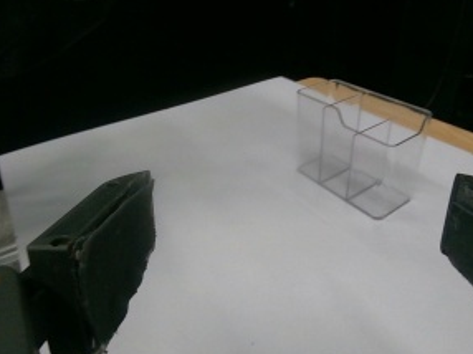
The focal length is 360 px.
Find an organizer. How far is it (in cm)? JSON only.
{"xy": [361, 136], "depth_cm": 33.6}
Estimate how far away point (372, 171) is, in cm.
34.0
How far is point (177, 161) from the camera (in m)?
0.471
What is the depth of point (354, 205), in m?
0.379
